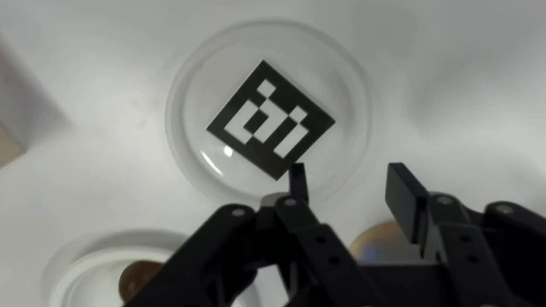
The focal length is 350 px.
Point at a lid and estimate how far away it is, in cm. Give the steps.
Position in the image: (269, 107)
Endpoints: (166, 117), (370, 107)
Apparent size = sqrt((370 - 166)^2 + (117 - 107)^2) = 204 px
Physical size ≈ 12.4 cm
Distance from the camera = focal length * physical size / apparent size = 350 * 12.4 / 204 = 21.3 cm
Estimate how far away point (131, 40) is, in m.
0.192
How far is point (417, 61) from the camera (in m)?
0.193
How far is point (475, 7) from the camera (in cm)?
18.0
